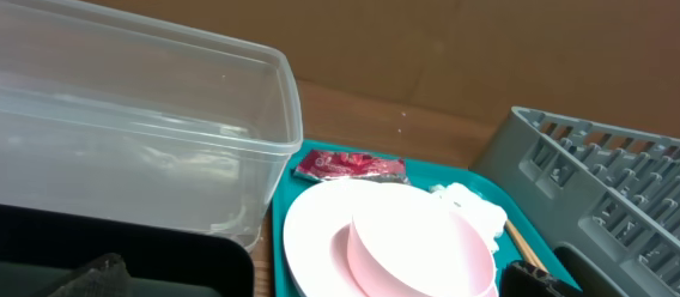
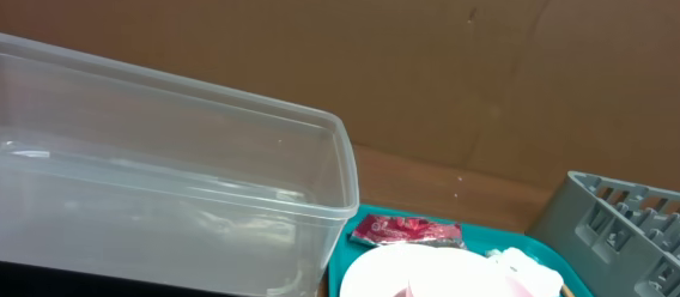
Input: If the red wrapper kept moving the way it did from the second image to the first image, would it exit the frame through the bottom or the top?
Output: the top
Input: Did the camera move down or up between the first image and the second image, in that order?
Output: up
